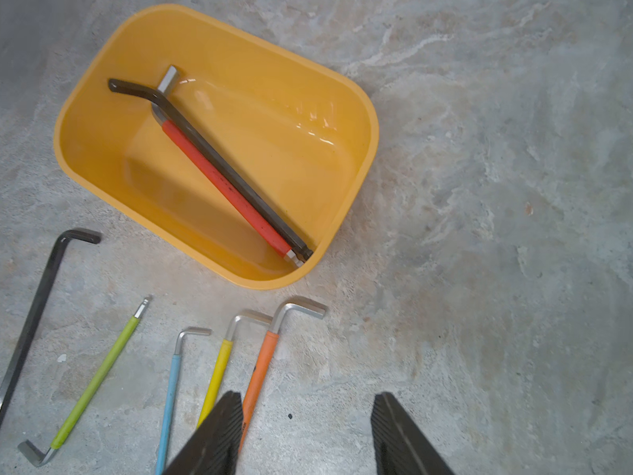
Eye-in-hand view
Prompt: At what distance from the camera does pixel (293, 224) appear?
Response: 24.9 centimeters

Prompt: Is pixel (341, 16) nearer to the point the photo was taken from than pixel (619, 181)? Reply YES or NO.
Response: NO

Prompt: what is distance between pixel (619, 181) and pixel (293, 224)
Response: 29.0 centimeters

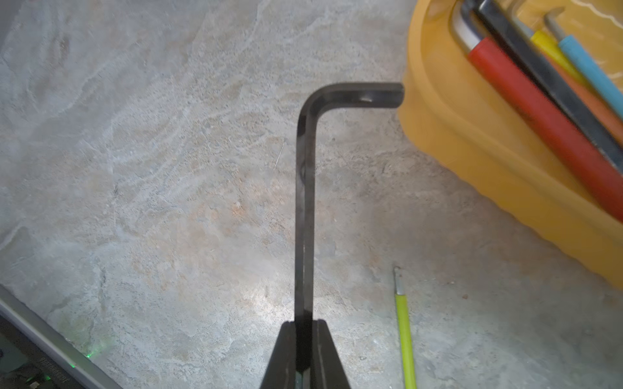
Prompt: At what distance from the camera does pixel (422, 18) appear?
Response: 10.7 centimeters

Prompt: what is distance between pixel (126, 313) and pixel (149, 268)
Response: 4.5 centimeters

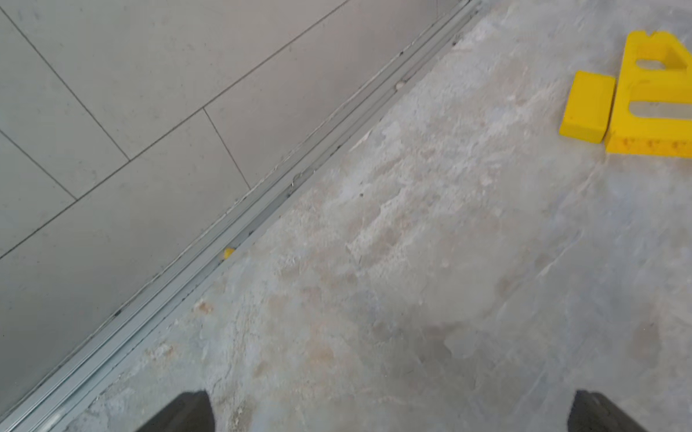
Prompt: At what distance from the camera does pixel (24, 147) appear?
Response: 23.1 centimeters

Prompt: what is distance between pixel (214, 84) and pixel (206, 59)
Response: 1.8 centimeters

